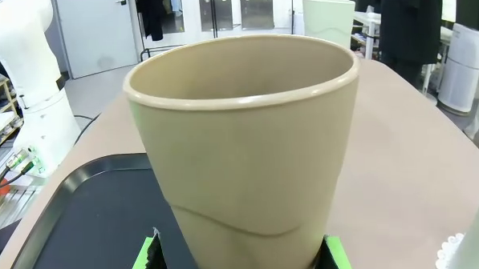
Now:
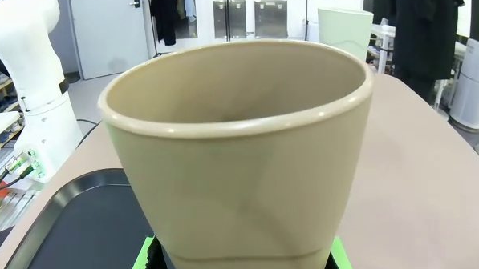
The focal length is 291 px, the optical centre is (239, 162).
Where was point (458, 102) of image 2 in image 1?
[446, 85]
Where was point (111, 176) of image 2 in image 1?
[116, 162]
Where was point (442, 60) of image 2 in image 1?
[428, 45]
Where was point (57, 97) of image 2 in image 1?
[55, 93]
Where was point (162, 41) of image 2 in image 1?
[149, 36]
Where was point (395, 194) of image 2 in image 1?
[381, 167]
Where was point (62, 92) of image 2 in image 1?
[60, 88]
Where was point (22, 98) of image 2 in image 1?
[21, 96]
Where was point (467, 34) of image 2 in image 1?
[453, 19]
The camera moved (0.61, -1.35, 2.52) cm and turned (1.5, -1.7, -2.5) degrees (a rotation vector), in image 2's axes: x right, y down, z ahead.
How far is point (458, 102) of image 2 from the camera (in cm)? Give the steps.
Same point in image 1: (446, 85)
Lens distortion: too large to triangulate
Estimated depth ≈ 214.5 cm
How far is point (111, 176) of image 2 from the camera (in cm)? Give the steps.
Same point in image 1: (116, 162)
Lens distortion: too large to triangulate
Estimated depth ≈ 29.8 cm
